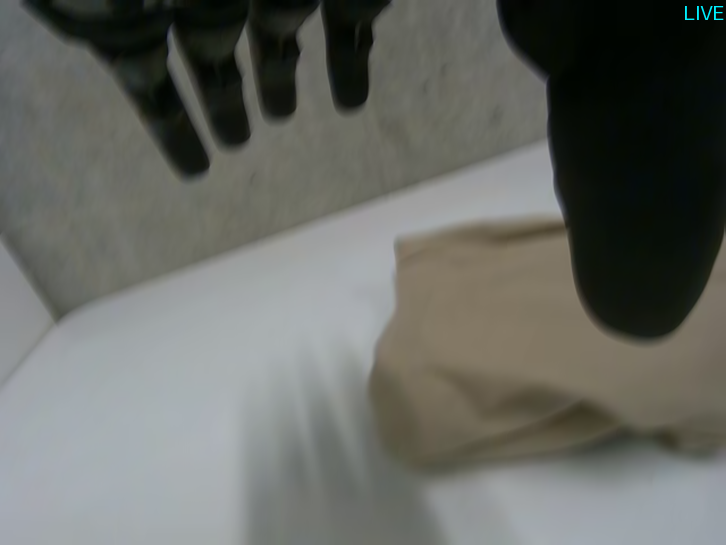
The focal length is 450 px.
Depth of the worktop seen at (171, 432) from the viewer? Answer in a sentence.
The distance between the lens and the worktop seen at (171, 432) is 366 mm.
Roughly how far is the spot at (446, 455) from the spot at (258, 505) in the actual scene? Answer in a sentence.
A straight line from the spot at (446, 455) to the spot at (258, 505) would be 123 mm long.
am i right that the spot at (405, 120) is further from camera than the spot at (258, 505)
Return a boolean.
True
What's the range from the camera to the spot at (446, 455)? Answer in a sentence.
The camera depth at the spot at (446, 455) is 270 mm.
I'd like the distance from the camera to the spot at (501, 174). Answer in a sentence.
The distance from the camera to the spot at (501, 174) is 693 mm.
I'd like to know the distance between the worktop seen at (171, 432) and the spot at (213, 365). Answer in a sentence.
Taking depth into account, the worktop seen at (171, 432) and the spot at (213, 365) are 85 mm apart.
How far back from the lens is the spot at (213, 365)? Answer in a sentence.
The depth of the spot at (213, 365) is 440 mm.
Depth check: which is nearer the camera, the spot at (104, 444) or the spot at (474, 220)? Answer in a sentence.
Of the two, the spot at (104, 444) and the spot at (474, 220), the one nearest the camera is the spot at (104, 444).
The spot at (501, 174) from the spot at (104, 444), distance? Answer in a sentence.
In the real scene, the spot at (501, 174) and the spot at (104, 444) are separated by 618 mm, point to point.
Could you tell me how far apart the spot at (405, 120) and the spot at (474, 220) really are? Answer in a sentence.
A straight line from the spot at (405, 120) to the spot at (474, 220) would be 263 mm long.
